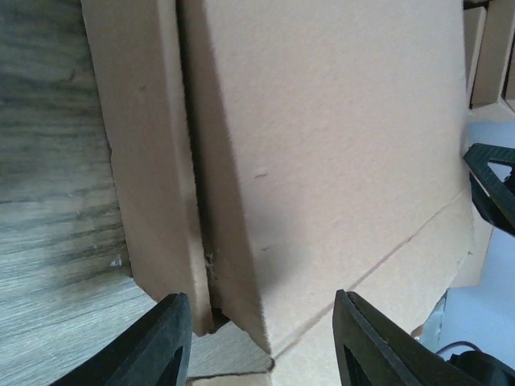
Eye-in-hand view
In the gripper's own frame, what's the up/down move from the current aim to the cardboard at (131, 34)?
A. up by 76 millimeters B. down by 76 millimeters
A
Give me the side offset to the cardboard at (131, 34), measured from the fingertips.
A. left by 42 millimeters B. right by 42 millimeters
A
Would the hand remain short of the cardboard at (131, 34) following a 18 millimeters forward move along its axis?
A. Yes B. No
A
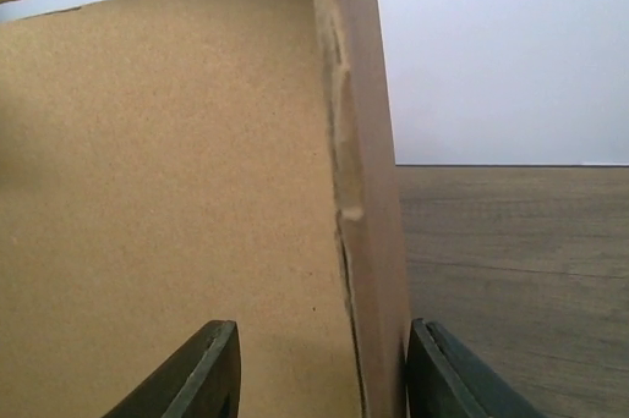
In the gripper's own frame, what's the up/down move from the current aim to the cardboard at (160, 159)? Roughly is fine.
up by 19 millimeters
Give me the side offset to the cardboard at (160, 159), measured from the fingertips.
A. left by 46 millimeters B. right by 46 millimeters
A
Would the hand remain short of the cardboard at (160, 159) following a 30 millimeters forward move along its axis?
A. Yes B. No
A
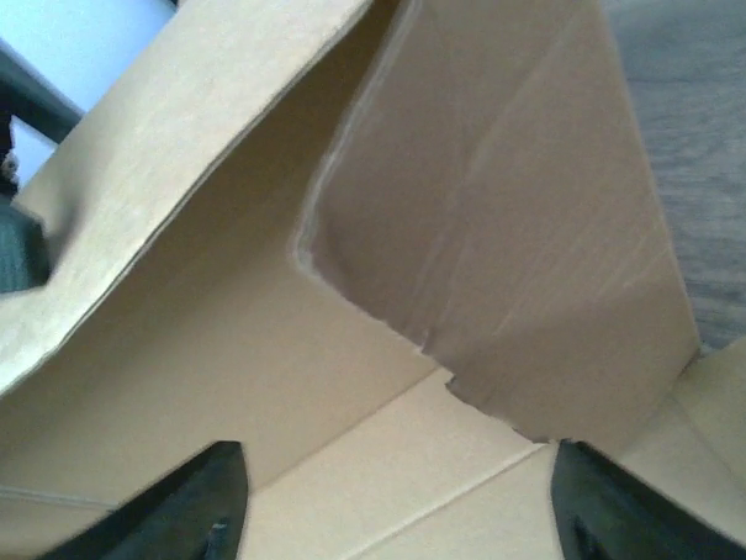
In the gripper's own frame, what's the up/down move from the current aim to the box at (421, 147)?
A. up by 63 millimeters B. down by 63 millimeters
A
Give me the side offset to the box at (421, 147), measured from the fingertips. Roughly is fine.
right by 2 millimeters
